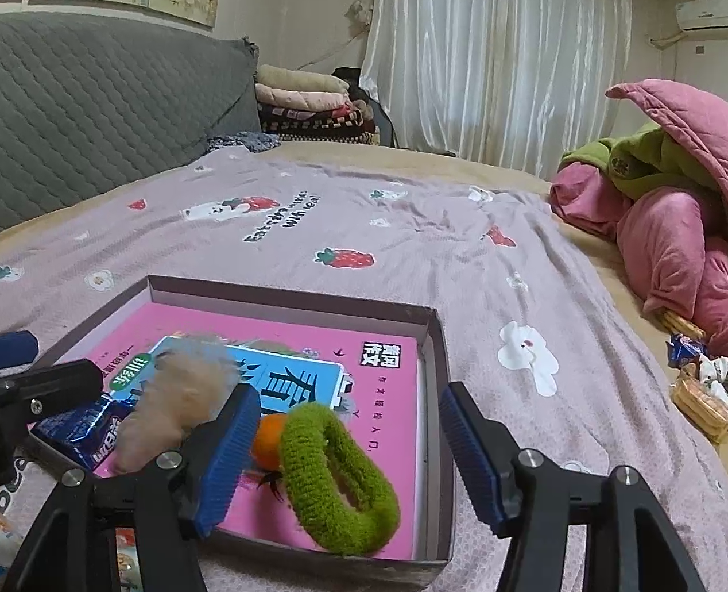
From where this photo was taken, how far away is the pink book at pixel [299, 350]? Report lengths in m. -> roughly 0.290 meters
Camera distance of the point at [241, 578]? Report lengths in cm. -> roughly 12.3 centimeters
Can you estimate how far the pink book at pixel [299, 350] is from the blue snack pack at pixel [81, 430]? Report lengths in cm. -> roughly 18.5 centimeters
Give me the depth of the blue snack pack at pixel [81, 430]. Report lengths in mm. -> roughly 148 millimeters
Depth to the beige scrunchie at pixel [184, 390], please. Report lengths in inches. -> roughly 5.8 inches
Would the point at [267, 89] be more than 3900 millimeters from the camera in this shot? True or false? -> false
